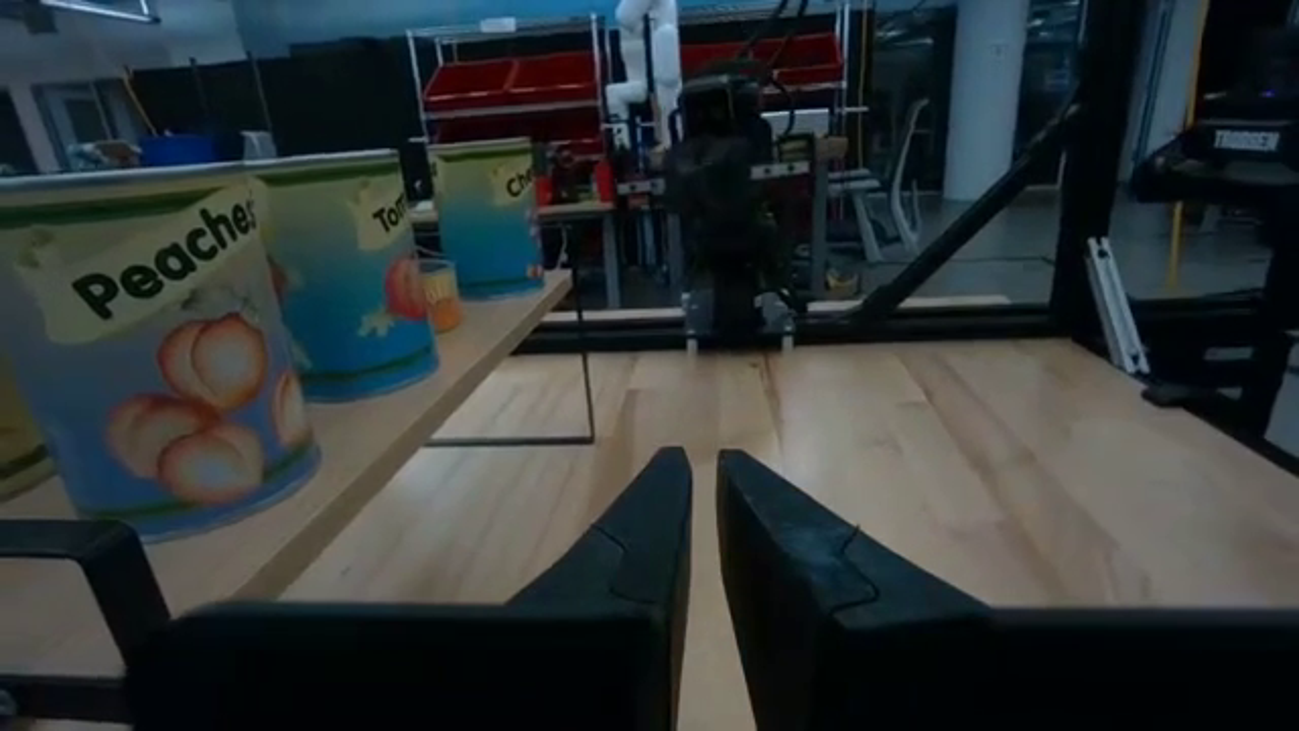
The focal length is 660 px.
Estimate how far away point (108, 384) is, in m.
0.17
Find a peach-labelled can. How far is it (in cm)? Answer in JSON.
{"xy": [153, 346], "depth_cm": 17.2}
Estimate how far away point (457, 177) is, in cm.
41.0
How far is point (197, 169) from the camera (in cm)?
17.3
